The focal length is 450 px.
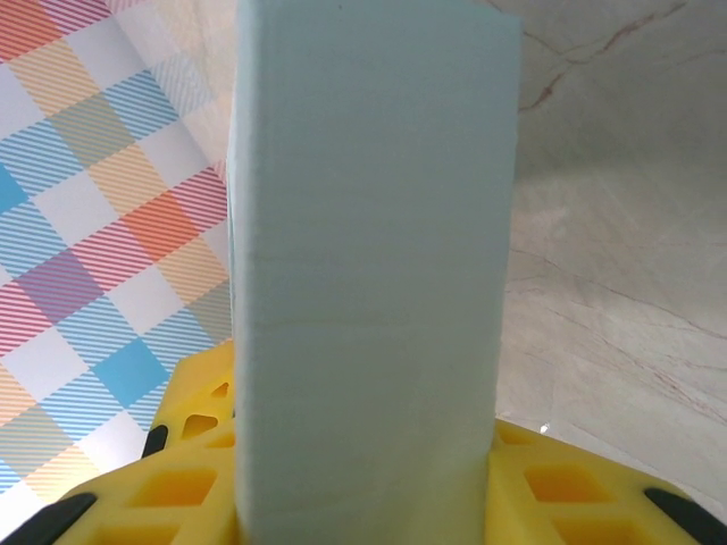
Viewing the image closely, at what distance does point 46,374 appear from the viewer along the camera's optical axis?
679 mm

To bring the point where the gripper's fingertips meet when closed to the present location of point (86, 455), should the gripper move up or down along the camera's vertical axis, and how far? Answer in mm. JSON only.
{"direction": "down", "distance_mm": 255}

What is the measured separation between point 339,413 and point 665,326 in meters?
0.102

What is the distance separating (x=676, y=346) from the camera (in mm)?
120

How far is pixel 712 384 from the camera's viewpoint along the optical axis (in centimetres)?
11.7

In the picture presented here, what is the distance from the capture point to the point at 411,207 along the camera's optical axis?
6.1cm

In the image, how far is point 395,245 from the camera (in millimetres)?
61

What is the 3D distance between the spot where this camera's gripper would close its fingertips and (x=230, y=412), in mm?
76

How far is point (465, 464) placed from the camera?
0.069 m

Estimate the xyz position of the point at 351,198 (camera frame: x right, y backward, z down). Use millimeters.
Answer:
(-1, -58, -10)

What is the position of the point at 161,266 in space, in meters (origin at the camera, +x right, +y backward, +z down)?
(-0.323, -0.730, -0.013)

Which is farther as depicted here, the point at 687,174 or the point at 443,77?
the point at 687,174

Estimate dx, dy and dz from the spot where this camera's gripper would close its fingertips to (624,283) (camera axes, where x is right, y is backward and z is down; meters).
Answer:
(0.072, -0.030, -0.033)

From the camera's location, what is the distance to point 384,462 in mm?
65

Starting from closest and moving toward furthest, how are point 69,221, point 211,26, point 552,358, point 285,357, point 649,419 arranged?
point 285,357
point 649,419
point 552,358
point 211,26
point 69,221

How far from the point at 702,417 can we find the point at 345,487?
0.119 metres

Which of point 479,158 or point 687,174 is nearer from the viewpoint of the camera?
point 479,158

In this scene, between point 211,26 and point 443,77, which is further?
point 211,26

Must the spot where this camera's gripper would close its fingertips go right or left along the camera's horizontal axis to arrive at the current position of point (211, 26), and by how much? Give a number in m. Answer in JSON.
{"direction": "left", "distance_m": 0.097}

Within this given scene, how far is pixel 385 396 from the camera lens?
0.064 meters

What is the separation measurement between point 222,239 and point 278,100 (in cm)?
74.2

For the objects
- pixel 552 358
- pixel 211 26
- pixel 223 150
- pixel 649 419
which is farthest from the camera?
pixel 223 150

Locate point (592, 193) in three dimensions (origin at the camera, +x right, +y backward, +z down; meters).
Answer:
(0.060, -0.113, -0.021)

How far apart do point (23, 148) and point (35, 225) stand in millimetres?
114

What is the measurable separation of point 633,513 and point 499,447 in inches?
0.84

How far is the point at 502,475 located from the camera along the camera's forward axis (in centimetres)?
6.7
